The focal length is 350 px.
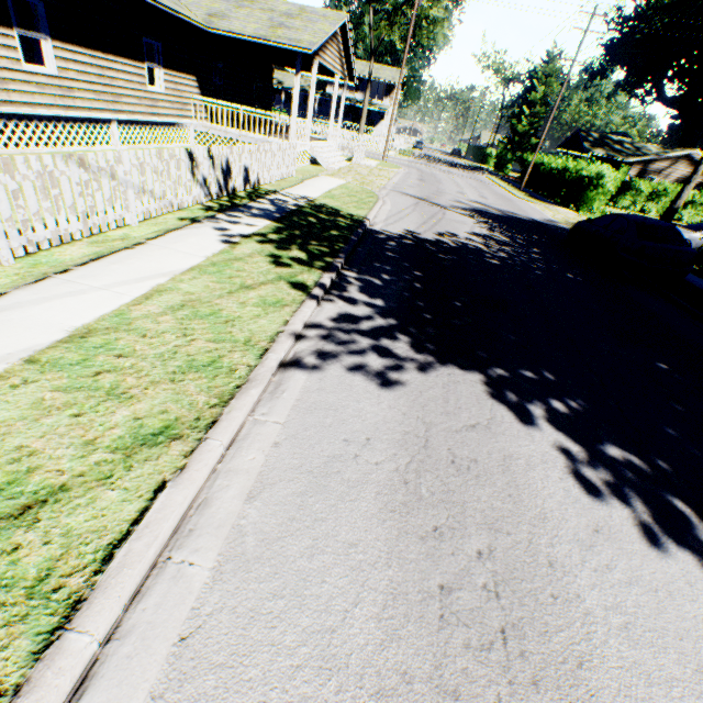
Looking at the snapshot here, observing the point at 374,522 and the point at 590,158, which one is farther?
the point at 590,158

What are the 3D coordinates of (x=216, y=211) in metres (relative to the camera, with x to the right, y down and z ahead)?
(-3.21, -3.34, 8.39)

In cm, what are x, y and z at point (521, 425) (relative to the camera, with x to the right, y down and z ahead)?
(193, 84, 399)

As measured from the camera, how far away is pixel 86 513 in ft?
7.41

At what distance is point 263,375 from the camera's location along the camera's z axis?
372 cm

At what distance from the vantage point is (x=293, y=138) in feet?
53.1

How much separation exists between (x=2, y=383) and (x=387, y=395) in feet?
11.6

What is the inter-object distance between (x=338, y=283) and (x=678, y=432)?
5.32 metres

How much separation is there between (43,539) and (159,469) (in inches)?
27.7

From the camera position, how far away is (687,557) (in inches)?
116

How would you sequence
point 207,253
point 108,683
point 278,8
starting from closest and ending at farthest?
1. point 108,683
2. point 207,253
3. point 278,8

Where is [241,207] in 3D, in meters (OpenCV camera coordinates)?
(-2.88, -3.77, 9.16)

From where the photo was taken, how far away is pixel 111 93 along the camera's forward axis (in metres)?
12.1

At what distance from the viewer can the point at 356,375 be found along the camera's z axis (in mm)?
4223

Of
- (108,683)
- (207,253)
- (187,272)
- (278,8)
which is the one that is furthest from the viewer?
(278,8)

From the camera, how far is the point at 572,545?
2.84 metres

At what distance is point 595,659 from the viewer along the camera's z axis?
220cm

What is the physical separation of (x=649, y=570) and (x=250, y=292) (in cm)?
527

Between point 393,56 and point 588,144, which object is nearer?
point 588,144

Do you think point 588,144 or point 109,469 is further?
point 588,144

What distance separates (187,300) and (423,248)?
21.9 feet

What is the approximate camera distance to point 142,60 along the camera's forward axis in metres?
13.0

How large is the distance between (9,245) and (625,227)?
14862 mm
